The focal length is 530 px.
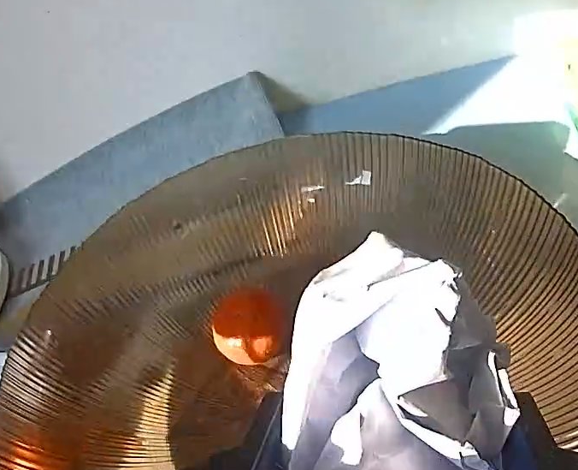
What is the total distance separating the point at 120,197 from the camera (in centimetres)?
42.6

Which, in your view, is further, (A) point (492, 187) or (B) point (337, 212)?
(B) point (337, 212)

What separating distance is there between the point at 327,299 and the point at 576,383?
117 millimetres

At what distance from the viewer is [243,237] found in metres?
0.31

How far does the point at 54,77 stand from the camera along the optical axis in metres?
0.40

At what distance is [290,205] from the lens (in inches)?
12.03

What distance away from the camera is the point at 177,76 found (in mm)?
428

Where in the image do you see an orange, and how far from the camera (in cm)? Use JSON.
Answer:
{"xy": [246, 326], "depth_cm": 26.2}

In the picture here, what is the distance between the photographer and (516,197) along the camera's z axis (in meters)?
0.23

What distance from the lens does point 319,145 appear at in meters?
0.29

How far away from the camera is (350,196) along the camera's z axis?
11.51 inches

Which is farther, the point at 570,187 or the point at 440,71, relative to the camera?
the point at 440,71

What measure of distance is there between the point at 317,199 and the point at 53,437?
0.631 ft

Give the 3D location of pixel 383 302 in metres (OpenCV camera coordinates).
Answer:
(0.019, 0.014, 0.104)

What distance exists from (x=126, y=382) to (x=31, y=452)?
7.1cm

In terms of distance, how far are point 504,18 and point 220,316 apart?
39.1cm

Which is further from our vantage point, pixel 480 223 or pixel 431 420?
pixel 480 223

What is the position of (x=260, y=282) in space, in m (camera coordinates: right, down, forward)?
(-0.017, 0.027, 0.309)
